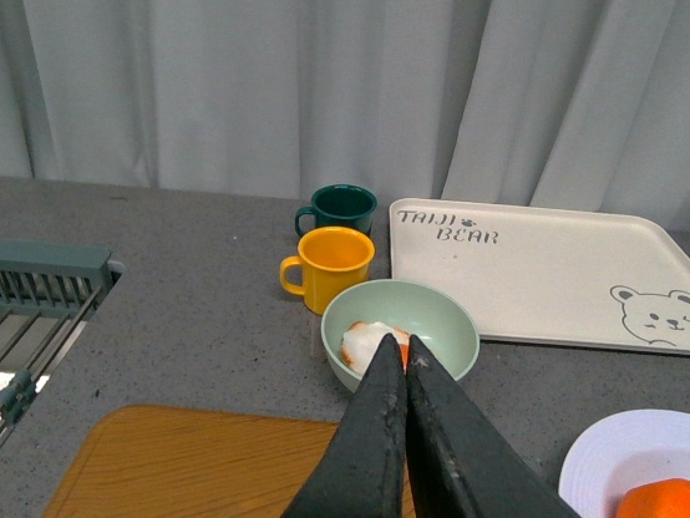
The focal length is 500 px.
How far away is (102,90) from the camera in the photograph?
64.3 centimetres

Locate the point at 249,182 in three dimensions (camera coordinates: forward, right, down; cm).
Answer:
(71.0, -13.6, -10.9)

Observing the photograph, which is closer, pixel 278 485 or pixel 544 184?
pixel 278 485

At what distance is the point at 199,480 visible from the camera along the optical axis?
13.50 inches

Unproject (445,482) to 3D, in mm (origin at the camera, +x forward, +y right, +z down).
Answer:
(67, 14, 31)

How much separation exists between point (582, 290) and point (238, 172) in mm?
472

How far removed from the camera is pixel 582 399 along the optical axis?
44.1 centimetres

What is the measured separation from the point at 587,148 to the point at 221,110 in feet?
1.567

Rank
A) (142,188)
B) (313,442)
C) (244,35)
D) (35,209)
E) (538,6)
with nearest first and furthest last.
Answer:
(313,442)
(538,6)
(244,35)
(35,209)
(142,188)

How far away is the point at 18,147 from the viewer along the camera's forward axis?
2.327 feet

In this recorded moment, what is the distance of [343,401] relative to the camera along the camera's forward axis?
421 mm

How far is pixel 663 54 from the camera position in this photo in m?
0.579

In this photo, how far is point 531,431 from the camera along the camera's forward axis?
410 millimetres

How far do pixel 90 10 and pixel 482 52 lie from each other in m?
0.465

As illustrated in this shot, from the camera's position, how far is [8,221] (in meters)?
0.644

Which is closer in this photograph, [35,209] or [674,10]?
[674,10]

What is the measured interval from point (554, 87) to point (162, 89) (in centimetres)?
49.7

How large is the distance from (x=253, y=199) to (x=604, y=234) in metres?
0.490

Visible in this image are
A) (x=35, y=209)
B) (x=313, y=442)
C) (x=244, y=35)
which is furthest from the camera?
(x=35, y=209)

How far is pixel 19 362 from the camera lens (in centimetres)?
51.5

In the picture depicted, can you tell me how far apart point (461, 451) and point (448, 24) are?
1.936 feet

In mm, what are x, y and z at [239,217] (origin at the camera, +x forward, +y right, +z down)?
(670, -141, -56)

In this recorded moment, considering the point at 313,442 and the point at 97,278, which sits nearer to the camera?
the point at 313,442
